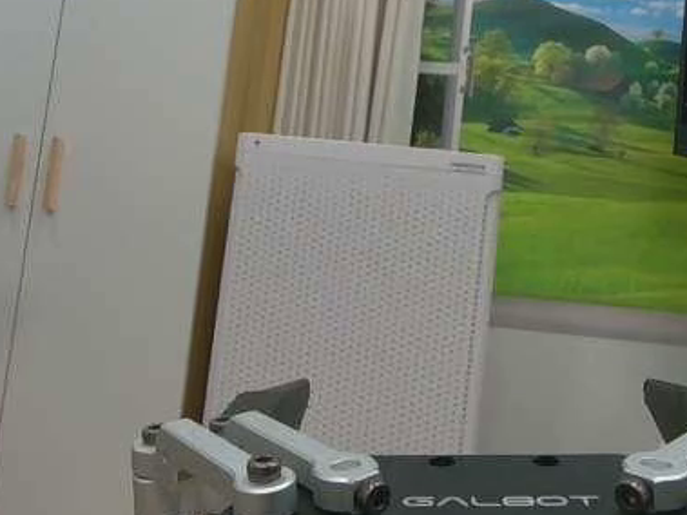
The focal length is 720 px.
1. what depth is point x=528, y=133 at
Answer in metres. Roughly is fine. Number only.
1.90
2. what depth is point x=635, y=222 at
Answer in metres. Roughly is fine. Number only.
1.83
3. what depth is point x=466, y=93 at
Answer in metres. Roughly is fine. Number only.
1.95
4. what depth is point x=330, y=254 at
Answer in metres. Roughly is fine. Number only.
1.47
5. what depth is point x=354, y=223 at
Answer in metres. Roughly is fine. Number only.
1.46
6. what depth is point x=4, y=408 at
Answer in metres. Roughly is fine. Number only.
1.64
